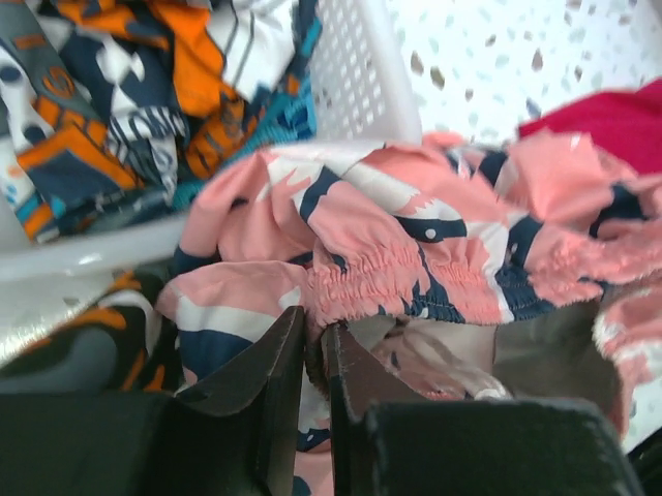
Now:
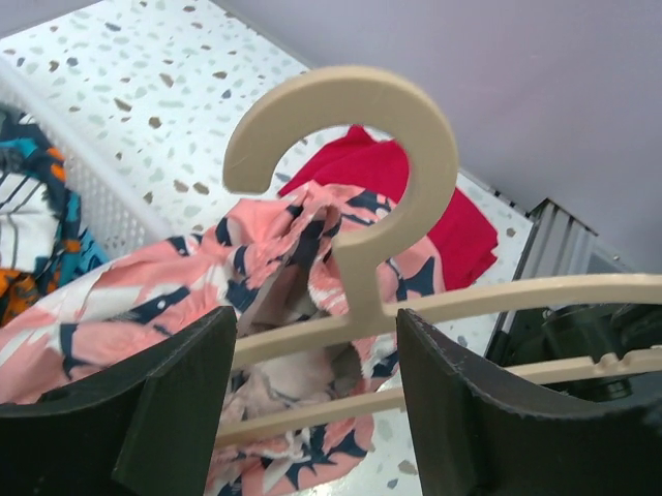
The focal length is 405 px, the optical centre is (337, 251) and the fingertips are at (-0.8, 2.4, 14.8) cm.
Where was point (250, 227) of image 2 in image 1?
[537, 187]
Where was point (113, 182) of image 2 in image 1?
[380, 27]
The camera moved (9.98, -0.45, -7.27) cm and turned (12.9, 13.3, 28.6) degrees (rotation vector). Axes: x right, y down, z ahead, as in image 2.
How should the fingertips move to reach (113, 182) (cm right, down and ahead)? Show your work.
In image 1: (380, 27)
Lens distortion: small
With the camera's turn undone = (380, 27) rotated by (-12.9, -13.3, -28.6) degrees = (205, 155)
Parallax in x = 205 − 113 = 92 px
Pixels from centre = 205 − 337 = -132 px
Depth = (focal length × move right − pixels from centre × move ahead) / parallax = (405 × 9.98 − (-132) × (-7.27)) / 92 = (4041.9 − 959.64) / 92 = 3082.26 / 92 = 33.5 cm
Right of the camera ≈ -18.8 cm
Down from the camera ≈ -5.8 cm
From the fingertips = (right, down, depth) − fingertips = (-18.8, -5.8, 33.5) − (-0.8, 2.4, 14.8) = (-18.0, -8.2, 18.7) cm
Between the fingers? no
